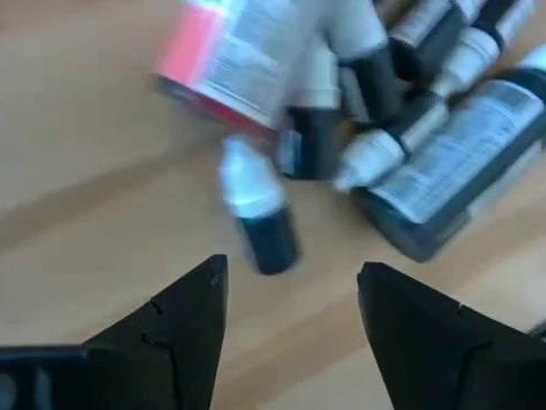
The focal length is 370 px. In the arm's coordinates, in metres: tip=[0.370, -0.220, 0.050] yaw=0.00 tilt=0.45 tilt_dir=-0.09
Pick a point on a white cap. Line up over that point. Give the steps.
White cap: pixel (253, 187)
Where the gripper would land: (275, 252)
Offset right in the picture ≈ -0.006 m
Offset up in the picture ≈ 0.023 m
Picture right, in the arm's axes = (cos(yaw), sin(yaw)) = (cos(0.00), sin(0.00)) = (1.000, 0.000)
Picture up, in the arm's axes = (-sin(yaw), cos(yaw)) = (0.000, 1.000)
Move = offset right × picture right + offset up × picture up = -0.006 × (1.000, 0.000) + 0.023 × (0.000, 1.000) = (-0.006, 0.023) m
Target = tip + move = (0.370, -0.220) + (-0.006, 0.023) = (0.364, -0.197) m
Length of the move = √((-0.006)² + 0.023²) = 0.024 m
Lined up already (within 0.02 m)? 0.024 ≥ 0.02, so no
